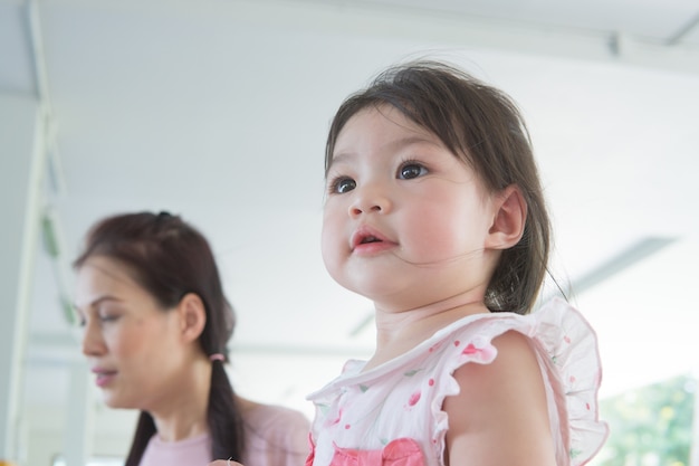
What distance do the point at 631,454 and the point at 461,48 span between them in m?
10.1

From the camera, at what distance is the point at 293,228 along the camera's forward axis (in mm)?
4379

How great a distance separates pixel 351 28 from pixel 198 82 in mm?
575

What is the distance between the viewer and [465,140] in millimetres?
796

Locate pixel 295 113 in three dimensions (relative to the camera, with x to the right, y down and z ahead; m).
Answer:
(-0.18, -0.40, 3.09)

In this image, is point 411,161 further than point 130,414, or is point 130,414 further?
point 130,414

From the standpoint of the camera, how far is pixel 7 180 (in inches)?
108

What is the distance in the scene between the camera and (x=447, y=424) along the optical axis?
65cm

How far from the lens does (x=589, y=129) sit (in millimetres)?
3197

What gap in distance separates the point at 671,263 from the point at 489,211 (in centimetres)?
426

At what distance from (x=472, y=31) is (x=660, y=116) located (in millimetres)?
919

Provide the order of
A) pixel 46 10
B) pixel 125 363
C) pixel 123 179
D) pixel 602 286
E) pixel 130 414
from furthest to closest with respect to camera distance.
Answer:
pixel 130 414
pixel 602 286
pixel 123 179
pixel 46 10
pixel 125 363

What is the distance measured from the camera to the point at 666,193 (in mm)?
3861

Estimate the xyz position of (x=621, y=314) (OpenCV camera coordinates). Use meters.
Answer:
(1.70, 0.51, 5.72)

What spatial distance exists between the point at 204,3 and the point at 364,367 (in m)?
1.87

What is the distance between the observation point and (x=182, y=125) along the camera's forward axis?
3189 millimetres

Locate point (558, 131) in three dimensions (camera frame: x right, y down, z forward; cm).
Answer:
(74, -36, 321)

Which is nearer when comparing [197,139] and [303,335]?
[197,139]

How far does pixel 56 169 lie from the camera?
359 centimetres

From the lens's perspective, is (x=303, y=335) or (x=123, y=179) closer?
(x=123, y=179)

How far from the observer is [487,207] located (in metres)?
0.81

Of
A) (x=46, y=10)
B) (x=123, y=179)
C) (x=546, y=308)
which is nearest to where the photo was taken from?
(x=546, y=308)

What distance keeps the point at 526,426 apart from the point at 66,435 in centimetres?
604
